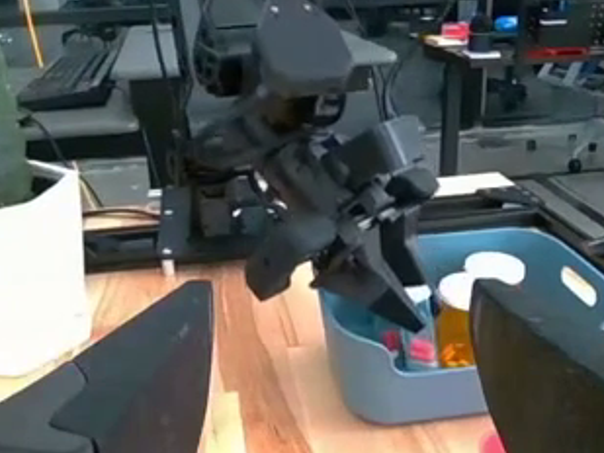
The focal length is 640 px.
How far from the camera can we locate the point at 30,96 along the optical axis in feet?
3.406

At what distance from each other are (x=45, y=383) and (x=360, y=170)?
0.384 metres

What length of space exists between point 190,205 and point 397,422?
395 millimetres

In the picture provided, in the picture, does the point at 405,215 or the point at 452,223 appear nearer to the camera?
the point at 405,215

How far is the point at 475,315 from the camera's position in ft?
0.339

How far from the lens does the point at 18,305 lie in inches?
19.24

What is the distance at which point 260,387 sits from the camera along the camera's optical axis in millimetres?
490

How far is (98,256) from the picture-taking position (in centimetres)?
66.4

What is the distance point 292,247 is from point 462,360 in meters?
0.177

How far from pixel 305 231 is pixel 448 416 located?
6.65 inches

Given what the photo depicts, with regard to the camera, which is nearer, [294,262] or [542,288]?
[294,262]

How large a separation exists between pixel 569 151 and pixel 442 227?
10.196 feet

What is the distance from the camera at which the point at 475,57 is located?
2381 mm

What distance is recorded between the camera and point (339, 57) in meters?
0.401

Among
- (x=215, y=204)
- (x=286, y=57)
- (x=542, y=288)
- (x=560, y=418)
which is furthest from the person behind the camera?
(x=215, y=204)

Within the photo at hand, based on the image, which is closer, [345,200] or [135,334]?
[135,334]

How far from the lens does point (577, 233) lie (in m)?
0.677

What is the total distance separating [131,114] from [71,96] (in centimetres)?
11.3

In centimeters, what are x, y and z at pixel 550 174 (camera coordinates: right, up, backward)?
(130.4, 27.6, -333.6)

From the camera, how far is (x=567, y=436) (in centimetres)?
7.7

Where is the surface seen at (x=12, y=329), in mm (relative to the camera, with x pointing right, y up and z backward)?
(-227, -80, -496)

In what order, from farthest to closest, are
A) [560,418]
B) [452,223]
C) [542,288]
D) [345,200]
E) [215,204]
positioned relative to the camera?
1. [452,223]
2. [215,204]
3. [542,288]
4. [345,200]
5. [560,418]

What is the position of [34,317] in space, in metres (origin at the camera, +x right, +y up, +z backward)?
(-0.212, -0.071, -0.500)
